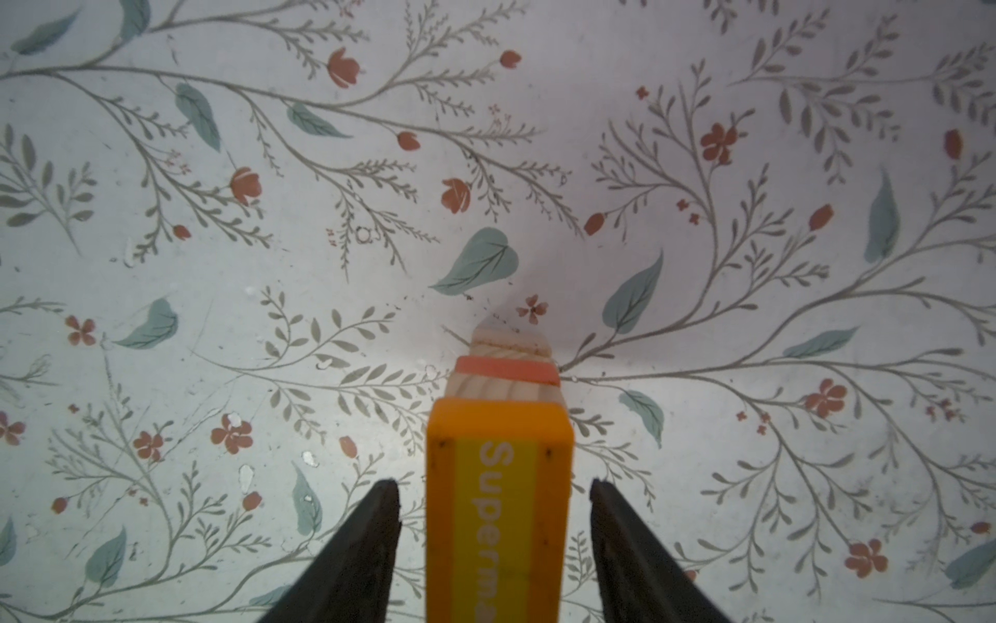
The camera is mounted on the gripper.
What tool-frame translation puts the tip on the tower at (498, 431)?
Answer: 0.1 inches to the right, 1.5 inches up, 0.5 inches back
